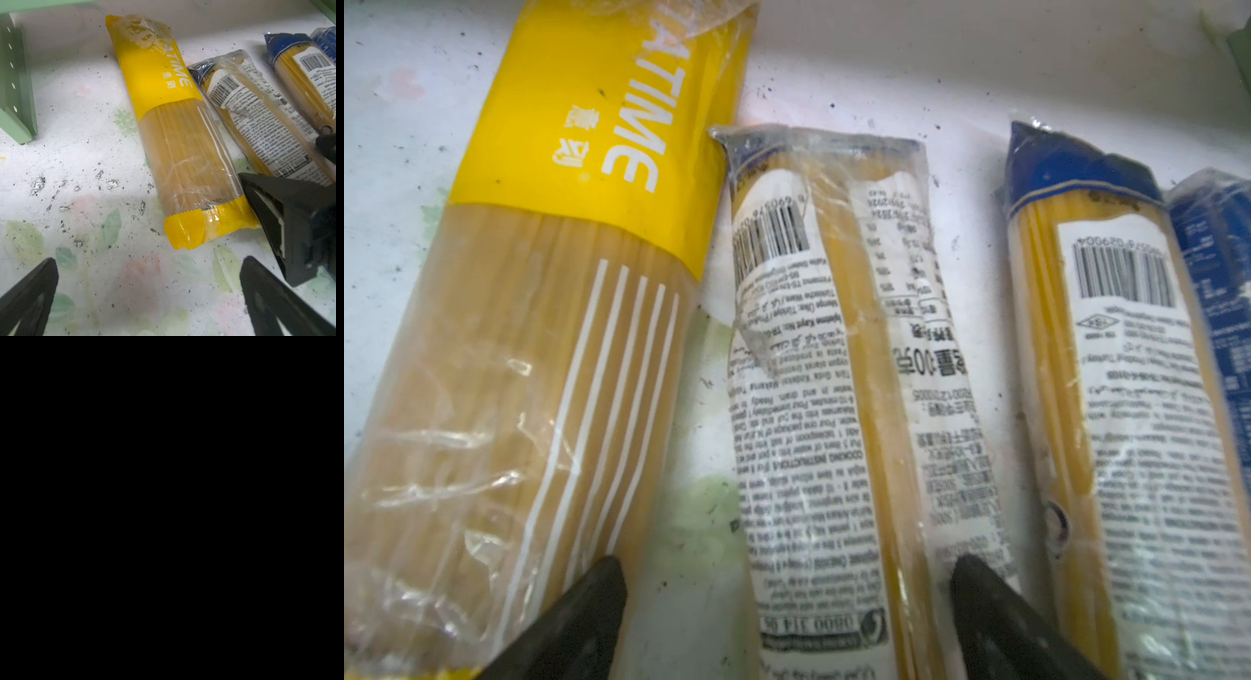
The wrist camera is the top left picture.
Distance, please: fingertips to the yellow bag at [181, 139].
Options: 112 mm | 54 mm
112 mm
